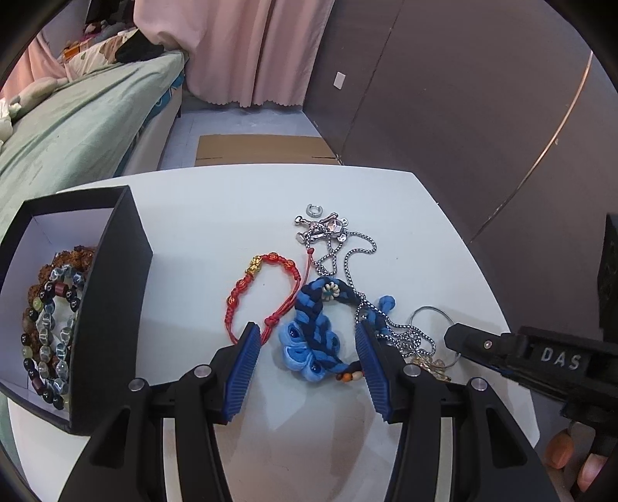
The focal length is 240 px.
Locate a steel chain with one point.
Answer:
(348,255)

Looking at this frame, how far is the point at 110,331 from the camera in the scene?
0.074 meters

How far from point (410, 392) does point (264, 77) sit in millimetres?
1569

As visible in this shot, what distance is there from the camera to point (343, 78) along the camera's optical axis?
909mm

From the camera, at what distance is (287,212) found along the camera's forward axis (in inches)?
7.23

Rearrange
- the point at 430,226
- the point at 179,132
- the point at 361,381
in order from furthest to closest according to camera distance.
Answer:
the point at 179,132 > the point at 430,226 > the point at 361,381

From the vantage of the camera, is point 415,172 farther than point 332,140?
No

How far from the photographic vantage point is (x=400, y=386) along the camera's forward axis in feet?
0.212

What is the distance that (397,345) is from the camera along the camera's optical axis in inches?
5.49

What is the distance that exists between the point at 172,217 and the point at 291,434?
0.165 metres

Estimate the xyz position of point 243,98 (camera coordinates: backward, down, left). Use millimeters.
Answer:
(-1157, -1019, 406)

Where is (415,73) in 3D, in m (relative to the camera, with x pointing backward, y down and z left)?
(-0.538, -0.633, -0.355)

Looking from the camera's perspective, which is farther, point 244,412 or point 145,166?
point 145,166

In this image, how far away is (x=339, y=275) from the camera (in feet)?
0.530

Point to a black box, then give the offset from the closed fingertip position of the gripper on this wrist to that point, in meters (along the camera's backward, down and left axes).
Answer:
[116, 270], offset (0.047, -0.032, 0.089)

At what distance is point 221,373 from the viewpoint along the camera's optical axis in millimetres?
73

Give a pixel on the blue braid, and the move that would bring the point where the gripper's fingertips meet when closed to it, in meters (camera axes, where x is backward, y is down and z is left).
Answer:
(313, 332), offset (0.016, -0.001, -0.002)

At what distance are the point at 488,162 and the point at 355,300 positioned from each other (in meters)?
0.567

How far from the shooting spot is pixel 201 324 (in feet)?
0.396

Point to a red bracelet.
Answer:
[267,294]

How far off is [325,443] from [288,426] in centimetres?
2.2
